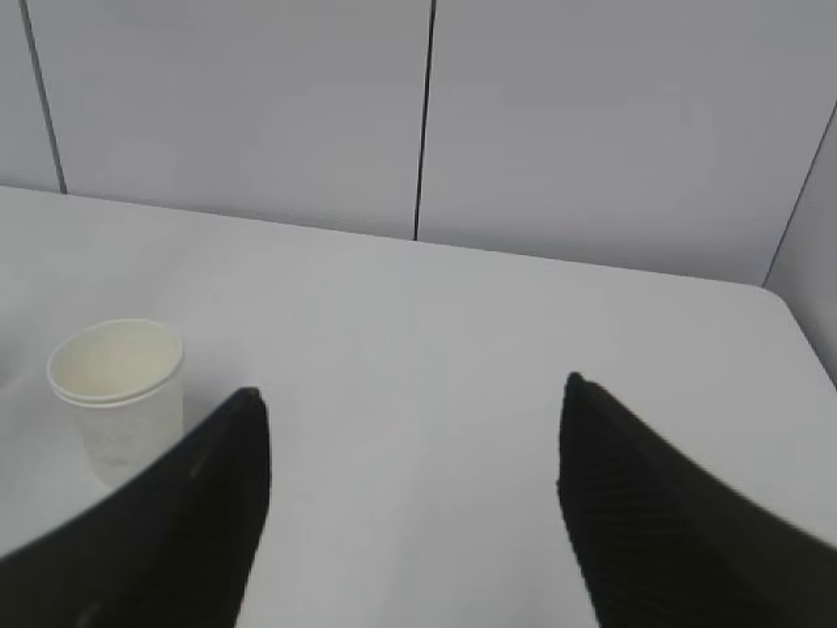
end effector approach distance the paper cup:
24.6 cm
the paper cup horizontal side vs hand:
left
